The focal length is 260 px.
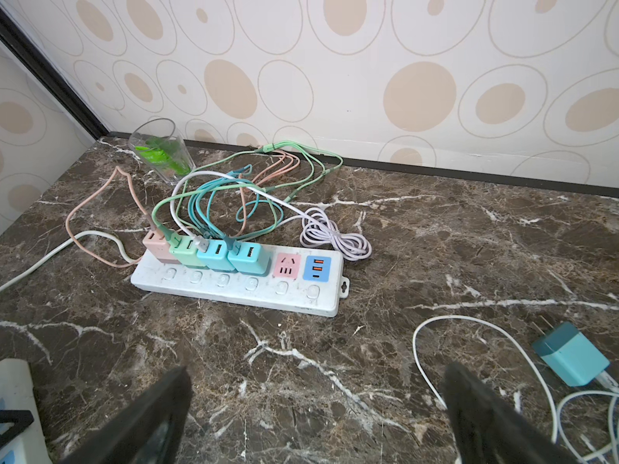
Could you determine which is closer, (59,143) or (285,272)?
(285,272)

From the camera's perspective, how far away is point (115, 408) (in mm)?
321

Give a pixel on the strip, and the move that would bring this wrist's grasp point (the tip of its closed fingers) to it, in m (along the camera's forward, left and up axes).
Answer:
(235,287), offset (0.252, 0.101, -0.018)

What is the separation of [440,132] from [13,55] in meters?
0.848

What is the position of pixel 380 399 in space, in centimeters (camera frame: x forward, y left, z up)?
(28.3, -7.9, -17.1)

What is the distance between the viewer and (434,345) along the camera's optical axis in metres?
0.302

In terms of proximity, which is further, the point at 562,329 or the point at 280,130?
the point at 280,130

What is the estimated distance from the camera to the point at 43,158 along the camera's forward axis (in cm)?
61.5

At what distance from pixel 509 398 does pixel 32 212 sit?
0.844m

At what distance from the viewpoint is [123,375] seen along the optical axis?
34.0 centimetres

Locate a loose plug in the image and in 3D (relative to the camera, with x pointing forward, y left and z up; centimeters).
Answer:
(571, 355), at (25.5, -26.5, -11.7)

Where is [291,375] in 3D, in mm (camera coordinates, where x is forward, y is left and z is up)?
(309, 20, -158)

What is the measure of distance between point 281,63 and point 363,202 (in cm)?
24.9

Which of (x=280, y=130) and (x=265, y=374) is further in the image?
(x=280, y=130)

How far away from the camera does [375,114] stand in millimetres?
438

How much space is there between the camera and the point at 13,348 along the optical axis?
1.264 feet

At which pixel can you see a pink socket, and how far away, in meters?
(286, 265), 0.353 meters

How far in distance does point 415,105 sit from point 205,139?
0.459 metres

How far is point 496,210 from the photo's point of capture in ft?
1.254

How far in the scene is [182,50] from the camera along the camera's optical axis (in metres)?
0.459
